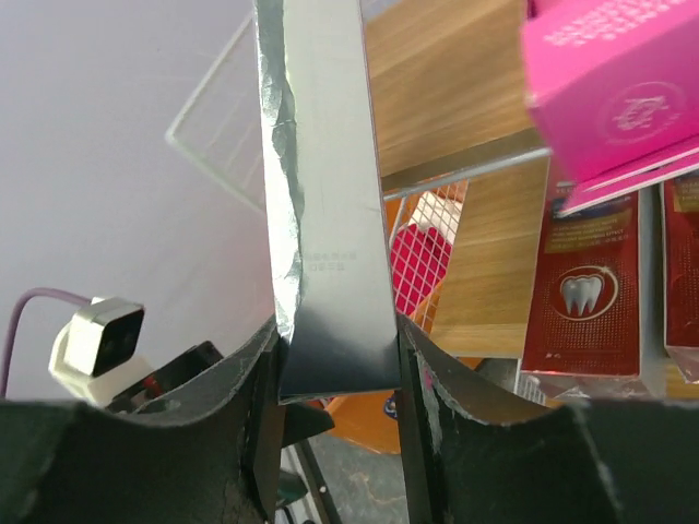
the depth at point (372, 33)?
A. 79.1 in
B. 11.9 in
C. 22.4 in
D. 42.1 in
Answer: B.
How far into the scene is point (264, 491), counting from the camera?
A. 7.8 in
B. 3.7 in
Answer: B.
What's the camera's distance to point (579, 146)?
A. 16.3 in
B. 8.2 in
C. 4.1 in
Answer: C.
